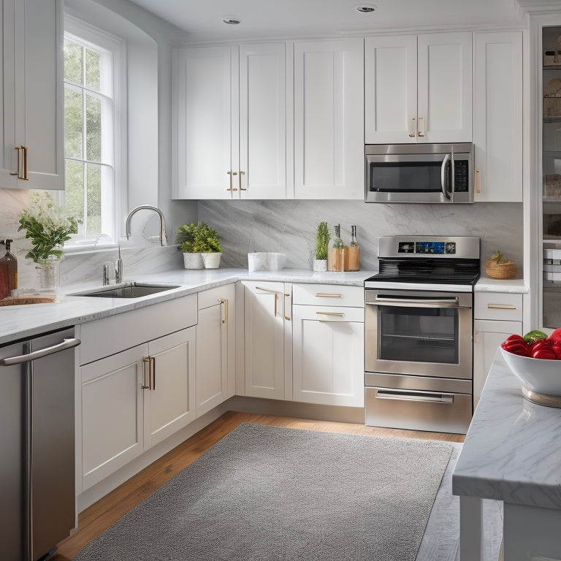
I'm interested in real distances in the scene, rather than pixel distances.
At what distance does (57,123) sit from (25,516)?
169 cm

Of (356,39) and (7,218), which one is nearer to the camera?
(7,218)

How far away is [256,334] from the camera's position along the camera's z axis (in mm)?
4168

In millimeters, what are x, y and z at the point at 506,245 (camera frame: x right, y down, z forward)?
(1464, -225, 4262)

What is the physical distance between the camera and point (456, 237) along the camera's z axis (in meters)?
4.30

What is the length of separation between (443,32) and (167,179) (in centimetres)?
200

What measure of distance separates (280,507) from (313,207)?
2349mm

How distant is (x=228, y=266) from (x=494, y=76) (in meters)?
2.21

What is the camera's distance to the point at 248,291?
4156 millimetres

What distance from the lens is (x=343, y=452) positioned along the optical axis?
3.55 metres

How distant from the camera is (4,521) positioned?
7.00 ft

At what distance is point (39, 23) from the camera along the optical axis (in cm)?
281

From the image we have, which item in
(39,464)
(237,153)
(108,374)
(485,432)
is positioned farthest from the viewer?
(237,153)

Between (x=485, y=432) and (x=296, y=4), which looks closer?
(x=485, y=432)

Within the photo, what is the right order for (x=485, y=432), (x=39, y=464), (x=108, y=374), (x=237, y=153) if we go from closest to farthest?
(x=485, y=432) → (x=39, y=464) → (x=108, y=374) → (x=237, y=153)

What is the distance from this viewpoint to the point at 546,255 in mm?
3715

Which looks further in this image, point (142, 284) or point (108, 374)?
point (142, 284)

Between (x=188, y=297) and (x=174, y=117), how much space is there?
1.59 m

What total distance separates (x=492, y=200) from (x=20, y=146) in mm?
2672

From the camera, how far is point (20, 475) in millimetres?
2205

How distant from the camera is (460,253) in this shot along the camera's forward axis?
4.29m

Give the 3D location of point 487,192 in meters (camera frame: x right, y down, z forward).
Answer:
(1.25, -0.53, 3.99)

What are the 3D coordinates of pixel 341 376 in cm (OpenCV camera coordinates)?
(37, 59, 403)
